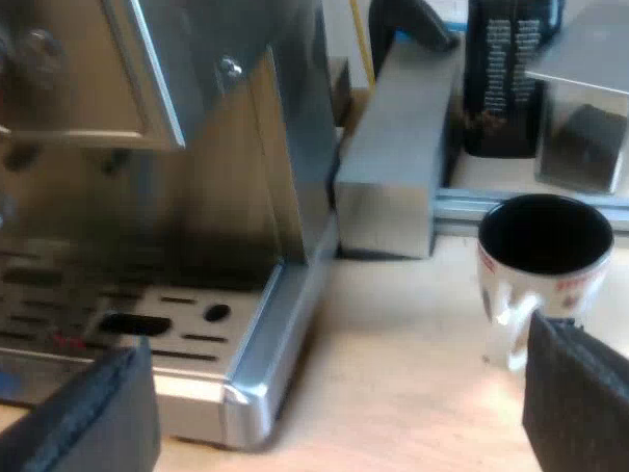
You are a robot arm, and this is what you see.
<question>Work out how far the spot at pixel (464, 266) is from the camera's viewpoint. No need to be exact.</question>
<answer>About 52 cm</answer>
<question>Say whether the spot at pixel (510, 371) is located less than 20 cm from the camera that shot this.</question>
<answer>No</answer>
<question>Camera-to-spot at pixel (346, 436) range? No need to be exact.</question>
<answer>About 42 cm</answer>
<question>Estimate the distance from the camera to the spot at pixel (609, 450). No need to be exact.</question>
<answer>About 8 cm</answer>
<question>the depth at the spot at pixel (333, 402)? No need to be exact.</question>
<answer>About 44 cm</answer>
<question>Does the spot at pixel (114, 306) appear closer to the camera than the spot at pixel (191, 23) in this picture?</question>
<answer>No</answer>
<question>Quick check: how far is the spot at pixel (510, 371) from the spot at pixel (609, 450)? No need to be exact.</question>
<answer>About 38 cm</answer>
